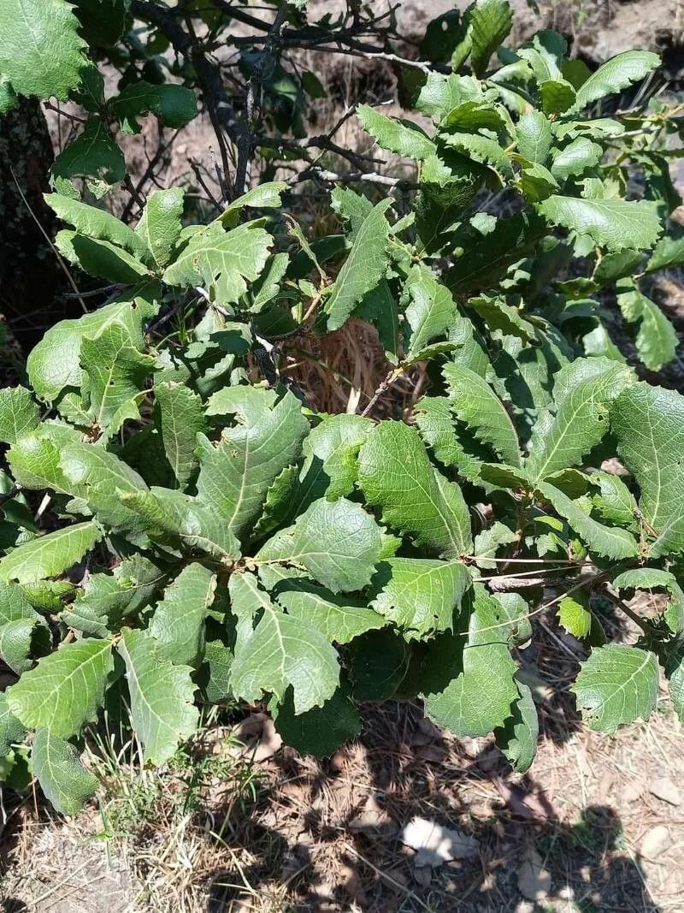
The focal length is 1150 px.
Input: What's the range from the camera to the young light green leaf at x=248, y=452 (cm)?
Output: 73 centimetres
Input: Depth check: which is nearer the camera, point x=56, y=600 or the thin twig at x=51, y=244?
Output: Point x=56, y=600
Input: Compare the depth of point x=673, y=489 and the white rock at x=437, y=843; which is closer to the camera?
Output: Point x=673, y=489
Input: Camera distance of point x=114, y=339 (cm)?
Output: 76 centimetres
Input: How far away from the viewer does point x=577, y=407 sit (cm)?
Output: 81 centimetres
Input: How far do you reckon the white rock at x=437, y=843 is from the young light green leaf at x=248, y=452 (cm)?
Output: 59 centimetres
